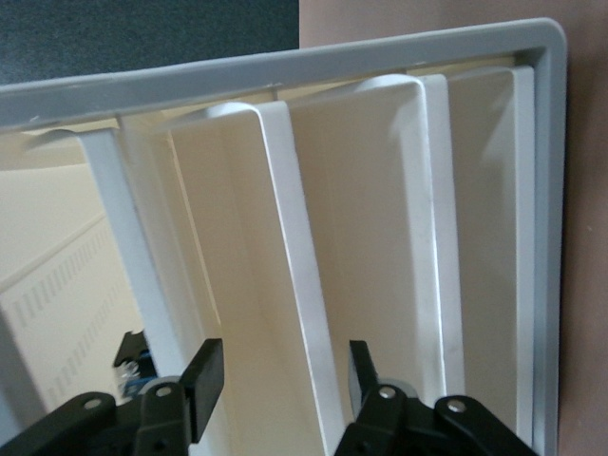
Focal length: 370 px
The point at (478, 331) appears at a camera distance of 253 millimeters.
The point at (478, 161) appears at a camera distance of 214 millimeters.
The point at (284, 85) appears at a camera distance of 147 millimeters.
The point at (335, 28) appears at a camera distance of 440 millimeters.
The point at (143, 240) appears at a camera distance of 149 millimeters.
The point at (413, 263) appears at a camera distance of 191 millimeters.
